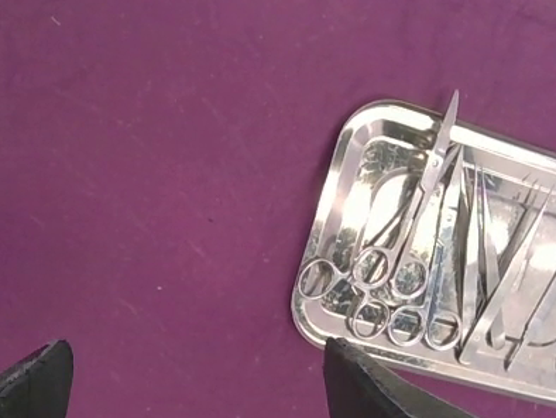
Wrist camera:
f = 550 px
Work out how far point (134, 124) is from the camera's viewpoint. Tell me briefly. Looks like 33.4 centimeters.
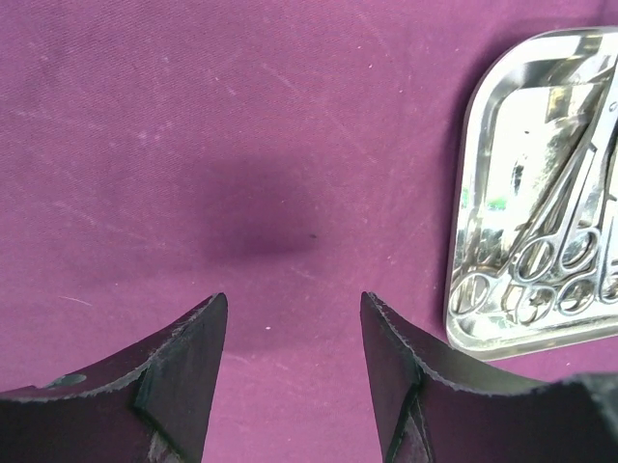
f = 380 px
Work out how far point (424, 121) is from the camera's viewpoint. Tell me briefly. Looks like 15.9 centimeters.
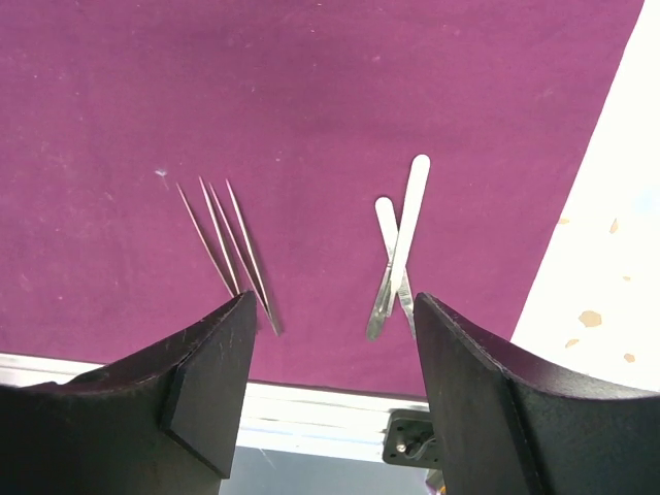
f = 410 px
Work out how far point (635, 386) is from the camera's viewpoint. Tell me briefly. Looks like 34.5 centimeters.
